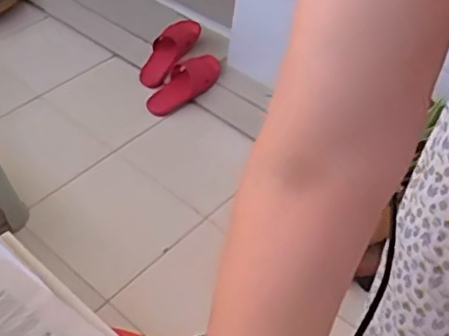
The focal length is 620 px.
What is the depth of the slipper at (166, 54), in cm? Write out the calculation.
Edges: (193, 20), (141, 83)
Actual size across the view ≈ 24.5 cm
Size in pixels = √((193 − 141)² + (83 − 20)²) = 82 px
Depth = focal length × actual size / size in pixels = 620 × 24.5 / 82 = 185.2 cm
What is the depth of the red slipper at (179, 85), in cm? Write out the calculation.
Edges: (146, 108), (218, 59)
Actual size across the view ≈ 24.9 cm
Size in pixels = √((218 − 146)² + (108 − 59)²) = 87 px
Depth = focal length × actual size / size in pixels = 620 × 24.9 / 87 = 177.4 cm
